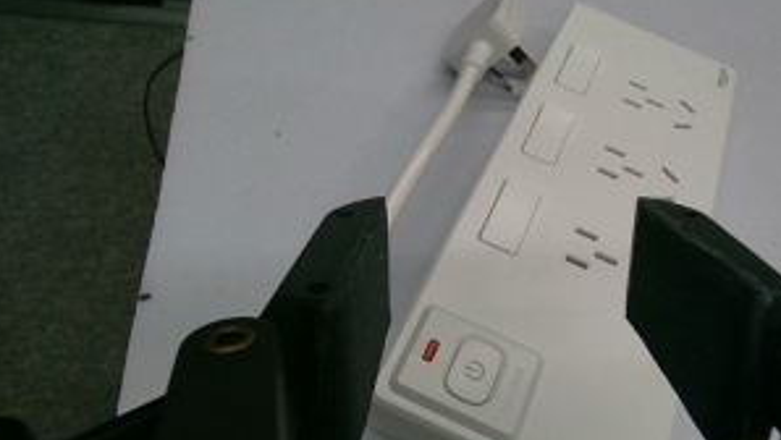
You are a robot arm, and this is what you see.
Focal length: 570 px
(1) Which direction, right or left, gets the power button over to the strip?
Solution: right
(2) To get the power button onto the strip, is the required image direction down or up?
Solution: up
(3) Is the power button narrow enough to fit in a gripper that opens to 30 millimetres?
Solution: yes
